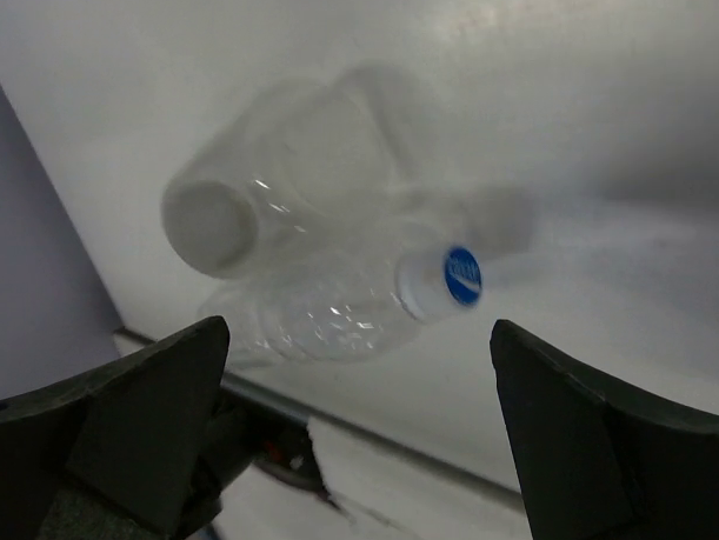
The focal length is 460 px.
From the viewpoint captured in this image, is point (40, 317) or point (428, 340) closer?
point (428, 340)

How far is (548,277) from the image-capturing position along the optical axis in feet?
0.62

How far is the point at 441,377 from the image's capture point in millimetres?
264

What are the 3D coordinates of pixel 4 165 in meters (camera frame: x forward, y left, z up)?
(0.554, 0.419, 0.124)

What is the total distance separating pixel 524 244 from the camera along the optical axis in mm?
190

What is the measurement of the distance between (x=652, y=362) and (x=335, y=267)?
0.17 meters

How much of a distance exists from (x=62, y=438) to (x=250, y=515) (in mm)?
713

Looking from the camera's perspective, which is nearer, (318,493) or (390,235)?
(390,235)

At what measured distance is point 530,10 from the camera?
5.81 inches

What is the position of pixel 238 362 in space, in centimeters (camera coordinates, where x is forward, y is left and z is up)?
(44.5, 11.6, -8.9)

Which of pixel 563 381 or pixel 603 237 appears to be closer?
pixel 563 381

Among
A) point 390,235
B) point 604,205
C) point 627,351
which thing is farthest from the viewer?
point 390,235

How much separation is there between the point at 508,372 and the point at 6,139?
0.65 m

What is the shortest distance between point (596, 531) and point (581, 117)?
12.8 centimetres

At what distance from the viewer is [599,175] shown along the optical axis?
15.8cm

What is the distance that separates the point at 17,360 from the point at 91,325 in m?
0.09

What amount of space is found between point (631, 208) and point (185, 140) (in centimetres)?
27.5

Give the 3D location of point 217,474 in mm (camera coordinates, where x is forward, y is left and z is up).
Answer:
(423, 130, -187)

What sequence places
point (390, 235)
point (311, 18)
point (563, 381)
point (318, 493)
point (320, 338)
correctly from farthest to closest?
point (318, 493)
point (320, 338)
point (390, 235)
point (311, 18)
point (563, 381)

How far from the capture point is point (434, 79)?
0.592 feet

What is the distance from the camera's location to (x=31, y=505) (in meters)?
0.07

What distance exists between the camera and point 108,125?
1.244 feet

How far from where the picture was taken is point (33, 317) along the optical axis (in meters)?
0.59
